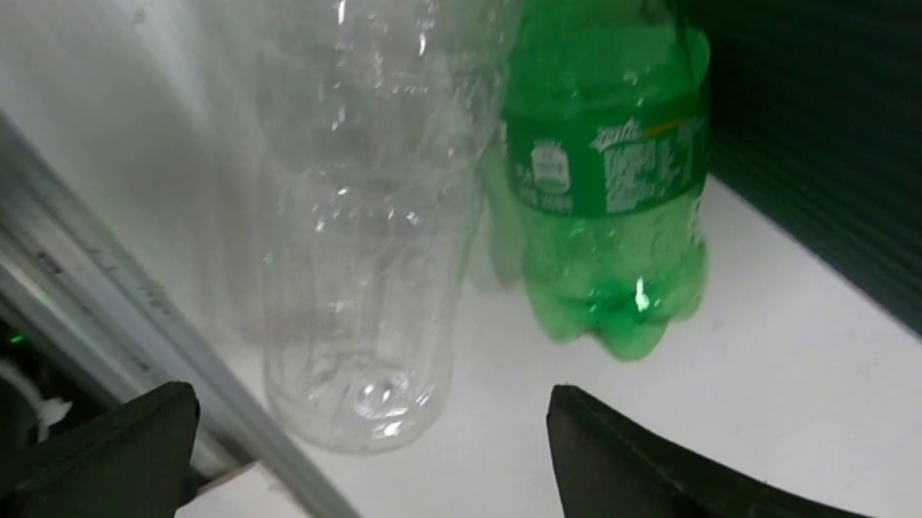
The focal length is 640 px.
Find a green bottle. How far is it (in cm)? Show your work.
Pixel: (595, 169)
Endpoints: (501, 142), (707, 145)
Apparent size = sqrt((707 - 501)^2 + (145 - 142)^2) = 206 px
Actual size ≈ 5.6 cm
Distance = focal length * actual size / apparent size = 640 * 5.6 / 206 = 17.4 cm
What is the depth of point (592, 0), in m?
0.158
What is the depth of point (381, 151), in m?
0.157
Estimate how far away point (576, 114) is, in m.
0.164
